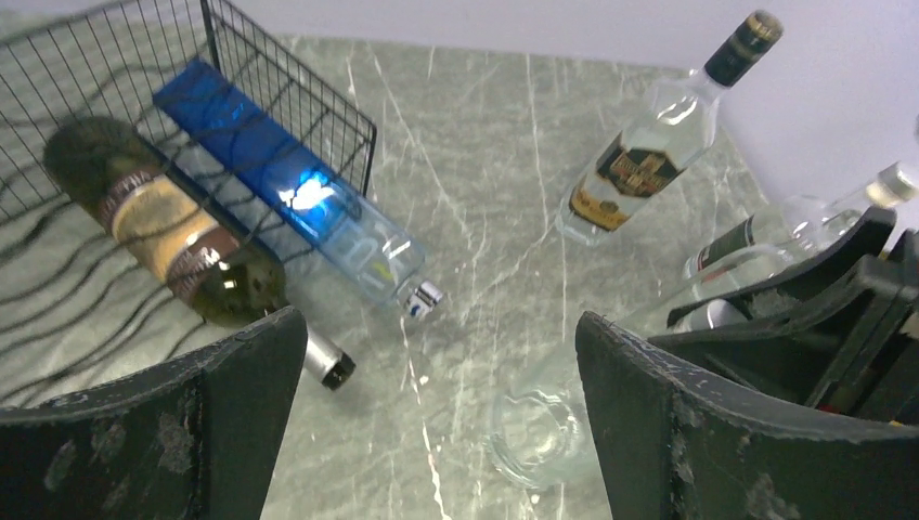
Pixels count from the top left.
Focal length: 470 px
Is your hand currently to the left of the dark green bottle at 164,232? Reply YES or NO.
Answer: NO
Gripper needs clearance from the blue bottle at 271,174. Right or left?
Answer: right
